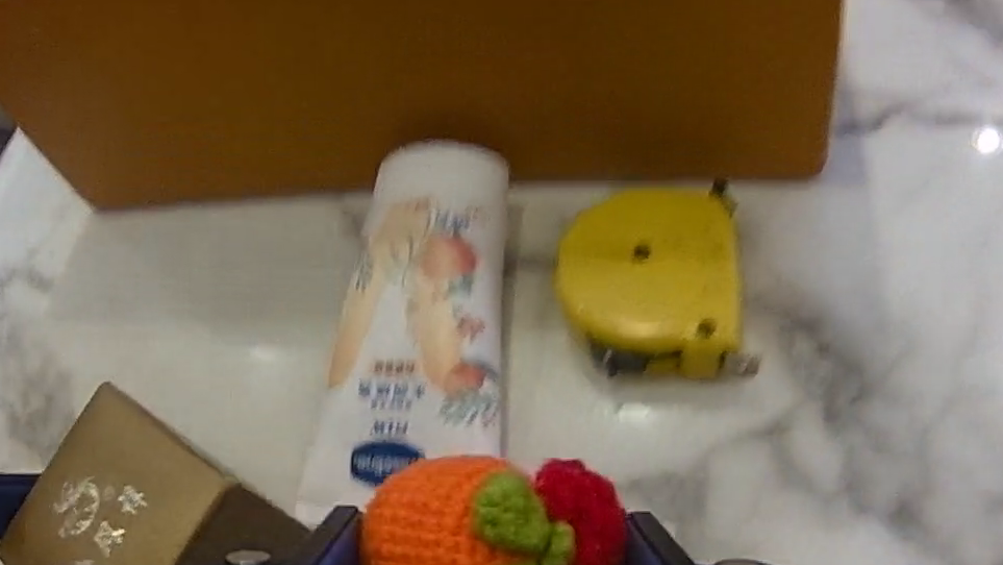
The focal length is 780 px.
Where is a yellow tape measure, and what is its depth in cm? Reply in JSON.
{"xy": [655, 277], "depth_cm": 20.0}
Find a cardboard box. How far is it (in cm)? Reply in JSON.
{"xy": [447, 27], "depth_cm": 19.7}
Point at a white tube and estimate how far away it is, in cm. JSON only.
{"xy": [426, 329], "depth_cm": 20.8}
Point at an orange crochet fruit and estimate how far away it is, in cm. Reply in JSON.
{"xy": [478, 559], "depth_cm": 11.8}
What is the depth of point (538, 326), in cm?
22.5
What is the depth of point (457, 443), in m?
0.20
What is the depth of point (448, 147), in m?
0.23
